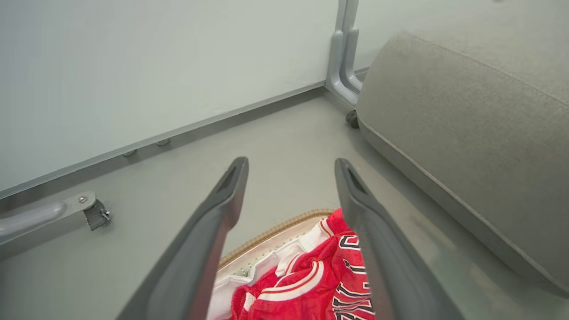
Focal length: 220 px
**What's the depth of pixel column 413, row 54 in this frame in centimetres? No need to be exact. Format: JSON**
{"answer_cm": 40}

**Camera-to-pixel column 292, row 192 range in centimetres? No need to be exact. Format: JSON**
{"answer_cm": 55}

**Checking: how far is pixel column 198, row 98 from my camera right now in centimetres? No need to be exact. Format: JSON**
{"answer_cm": 56}

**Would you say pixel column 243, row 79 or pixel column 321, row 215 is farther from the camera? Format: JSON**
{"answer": "pixel column 243, row 79"}

